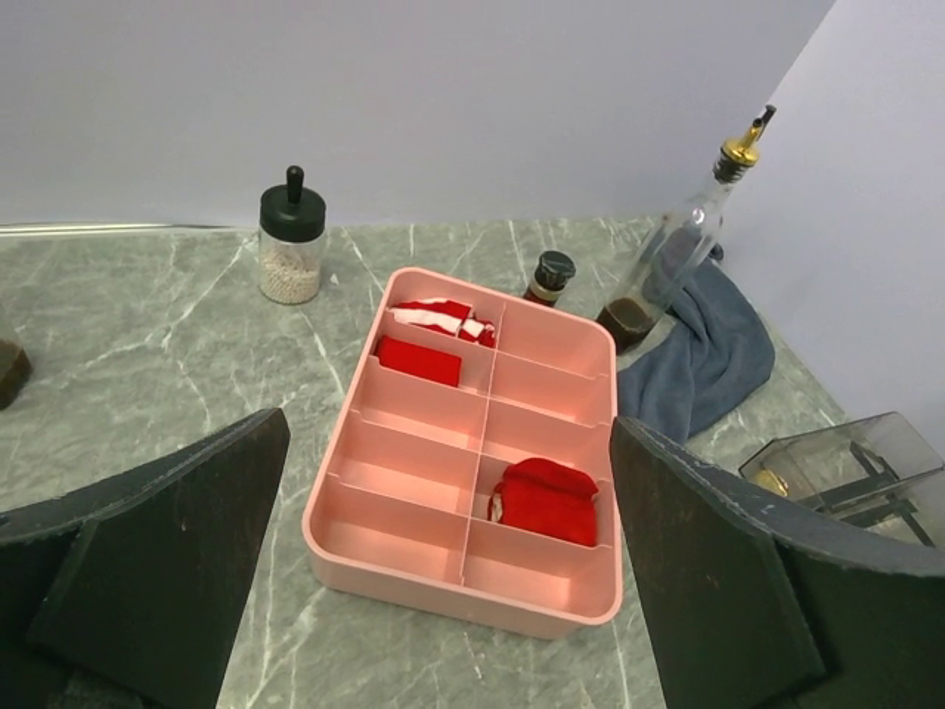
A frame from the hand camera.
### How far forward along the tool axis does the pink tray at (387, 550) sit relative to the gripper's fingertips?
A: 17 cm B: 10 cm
B

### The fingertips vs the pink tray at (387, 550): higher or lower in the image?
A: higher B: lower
A

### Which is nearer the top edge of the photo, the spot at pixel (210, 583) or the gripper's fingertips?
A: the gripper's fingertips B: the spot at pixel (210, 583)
A

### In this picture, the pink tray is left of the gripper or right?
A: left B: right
A

